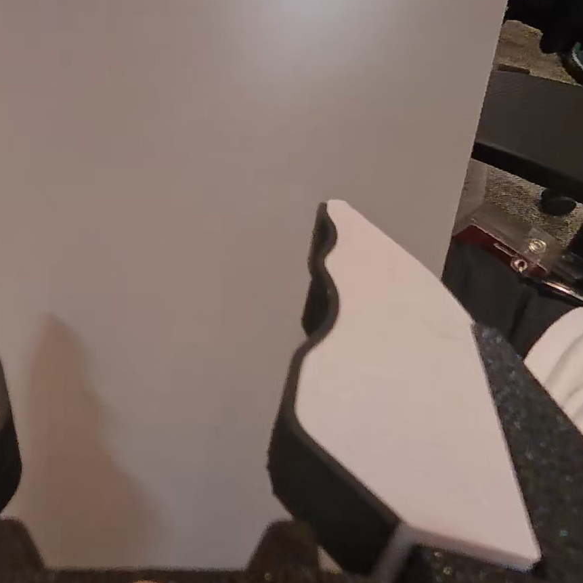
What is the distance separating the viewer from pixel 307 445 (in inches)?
2.90

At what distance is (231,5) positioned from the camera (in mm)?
306

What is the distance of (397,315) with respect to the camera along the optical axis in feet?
0.32

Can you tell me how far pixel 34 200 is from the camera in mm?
200

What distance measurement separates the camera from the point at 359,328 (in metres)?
0.09
